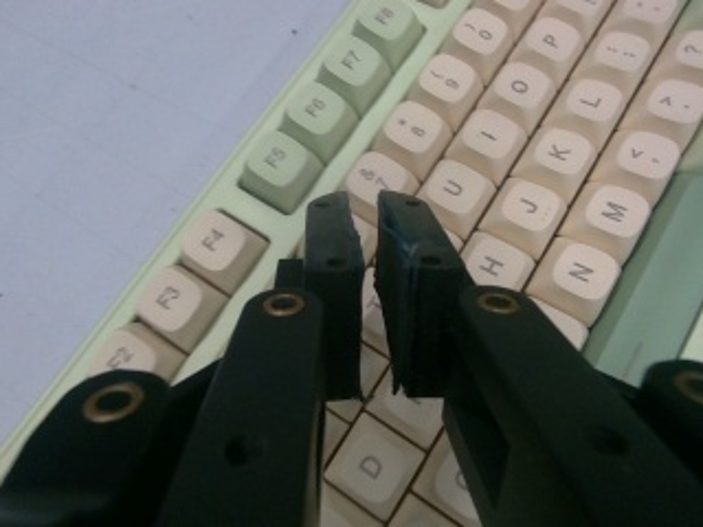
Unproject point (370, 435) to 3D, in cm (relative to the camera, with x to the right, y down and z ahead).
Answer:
(0.4, 4.0, 11.1)

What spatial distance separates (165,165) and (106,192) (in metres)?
0.026

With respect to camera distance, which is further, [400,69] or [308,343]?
[400,69]

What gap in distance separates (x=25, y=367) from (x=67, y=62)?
139 millimetres

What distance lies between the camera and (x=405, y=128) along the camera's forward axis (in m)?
0.133

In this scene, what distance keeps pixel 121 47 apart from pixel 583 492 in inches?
9.42

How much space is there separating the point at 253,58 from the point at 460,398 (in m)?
0.170

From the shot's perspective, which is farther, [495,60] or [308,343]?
[495,60]

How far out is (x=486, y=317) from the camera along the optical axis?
0.076 metres

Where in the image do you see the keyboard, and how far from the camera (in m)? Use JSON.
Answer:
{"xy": [534, 143], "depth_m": 0.132}

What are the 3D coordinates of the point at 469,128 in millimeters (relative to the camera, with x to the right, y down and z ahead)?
(33, -38, 133)

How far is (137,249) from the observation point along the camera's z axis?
0.173 meters

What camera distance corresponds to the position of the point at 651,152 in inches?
4.96

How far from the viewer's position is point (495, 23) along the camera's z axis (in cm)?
14.3

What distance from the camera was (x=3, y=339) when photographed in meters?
0.167

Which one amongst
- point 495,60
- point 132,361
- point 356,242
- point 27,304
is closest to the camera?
point 356,242

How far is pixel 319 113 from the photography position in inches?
5.33

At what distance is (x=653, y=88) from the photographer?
0.437 feet
